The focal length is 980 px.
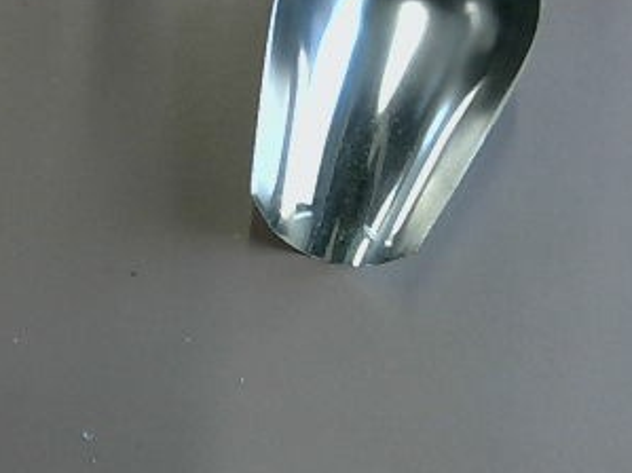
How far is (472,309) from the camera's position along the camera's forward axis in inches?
15.06

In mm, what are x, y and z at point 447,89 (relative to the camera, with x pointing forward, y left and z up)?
(371, -49, 56)

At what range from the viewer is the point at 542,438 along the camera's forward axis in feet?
1.24

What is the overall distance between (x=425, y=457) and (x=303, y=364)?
0.188 feet

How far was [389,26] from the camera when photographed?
0.37m

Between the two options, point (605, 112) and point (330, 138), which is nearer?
point (330, 138)

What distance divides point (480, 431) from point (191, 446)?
11.0cm

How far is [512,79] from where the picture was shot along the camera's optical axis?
14.52 inches

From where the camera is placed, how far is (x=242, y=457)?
0.37 metres

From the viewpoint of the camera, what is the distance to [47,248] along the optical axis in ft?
1.25

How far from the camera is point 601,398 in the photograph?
38.0 centimetres

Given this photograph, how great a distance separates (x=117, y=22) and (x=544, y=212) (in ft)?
0.61

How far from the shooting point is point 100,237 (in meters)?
0.38

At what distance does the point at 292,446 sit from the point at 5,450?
0.360ft

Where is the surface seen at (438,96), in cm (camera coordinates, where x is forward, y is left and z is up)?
(37.1, -4.6, 5.3)

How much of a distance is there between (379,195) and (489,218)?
0.05 meters

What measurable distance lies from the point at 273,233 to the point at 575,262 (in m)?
0.12

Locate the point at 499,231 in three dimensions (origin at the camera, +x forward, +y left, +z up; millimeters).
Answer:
(387, -72, 2)

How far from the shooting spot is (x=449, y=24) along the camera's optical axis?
14.64 inches
